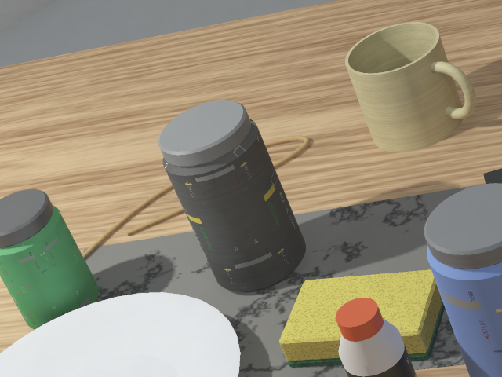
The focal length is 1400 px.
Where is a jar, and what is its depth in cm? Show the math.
Position in the image: (232, 195)
Endpoints: (192, 108), (274, 285)
Size in pixels = √((274 − 192)² + (285 − 108)²) = 195 px
Physical size ≈ 16.1 cm
Distance from the camera = focal length × physical size ÷ size in pixels = 1400 × 16.1 ÷ 195 = 115.6 cm
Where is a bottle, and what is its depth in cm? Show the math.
Position in the image: (370, 342)
Endpoints: (340, 355), (399, 332)
Size in pixels = √((399 − 340)² + (355 − 332)²) = 63 px
Physical size ≈ 4.3 cm
Distance from the camera = focal length × physical size ÷ size in pixels = 1400 × 4.3 ÷ 63 = 95.6 cm
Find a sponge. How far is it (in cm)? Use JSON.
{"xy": [394, 298], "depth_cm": 105.1}
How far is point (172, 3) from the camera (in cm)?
401.4
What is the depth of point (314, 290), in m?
1.095
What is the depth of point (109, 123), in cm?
153.0
